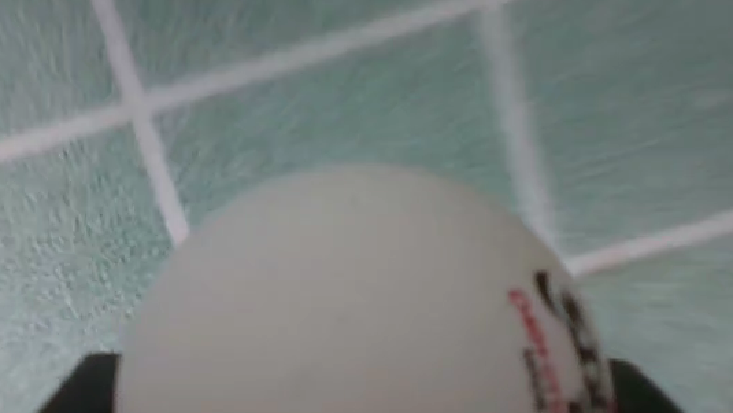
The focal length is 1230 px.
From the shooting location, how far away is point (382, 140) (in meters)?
0.17

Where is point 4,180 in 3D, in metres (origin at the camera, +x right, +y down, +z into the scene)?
(-0.049, -0.004, 0.165)

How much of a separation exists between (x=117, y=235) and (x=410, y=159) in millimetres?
42

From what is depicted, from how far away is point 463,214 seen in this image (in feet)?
0.31

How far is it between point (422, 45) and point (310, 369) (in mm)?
86

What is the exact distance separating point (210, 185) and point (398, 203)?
3.10 inches

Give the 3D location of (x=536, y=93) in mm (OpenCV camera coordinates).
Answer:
(23, -15, 170)

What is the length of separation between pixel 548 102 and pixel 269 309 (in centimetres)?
9.0

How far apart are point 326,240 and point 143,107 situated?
0.08 metres

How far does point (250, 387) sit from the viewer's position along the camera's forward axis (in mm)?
88

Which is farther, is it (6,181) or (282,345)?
(6,181)

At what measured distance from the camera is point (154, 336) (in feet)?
0.31

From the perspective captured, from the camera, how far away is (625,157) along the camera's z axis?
17.4cm

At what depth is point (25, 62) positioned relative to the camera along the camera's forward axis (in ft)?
0.53

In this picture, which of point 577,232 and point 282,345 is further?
point 577,232

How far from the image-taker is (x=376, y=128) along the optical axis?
16.9 cm

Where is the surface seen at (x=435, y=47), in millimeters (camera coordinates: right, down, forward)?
(9, -22, 166)

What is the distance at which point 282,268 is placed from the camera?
90mm

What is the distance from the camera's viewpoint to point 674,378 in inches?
7.23
